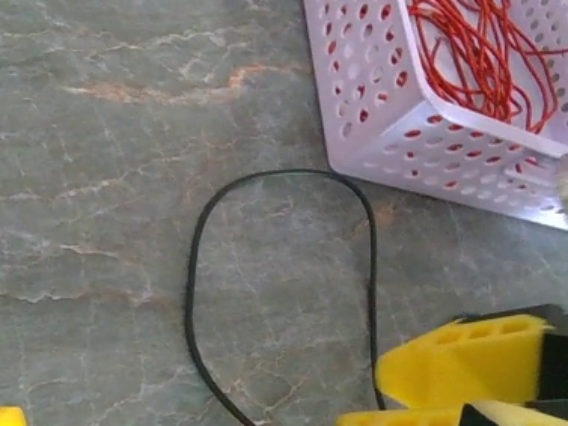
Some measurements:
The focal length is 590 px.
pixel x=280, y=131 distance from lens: 33 centimeters
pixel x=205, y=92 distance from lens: 31 centimeters
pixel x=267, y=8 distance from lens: 37 centimeters
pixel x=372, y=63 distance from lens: 31 centimeters
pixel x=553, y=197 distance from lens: 38 centimeters
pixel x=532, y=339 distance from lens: 21 centimeters
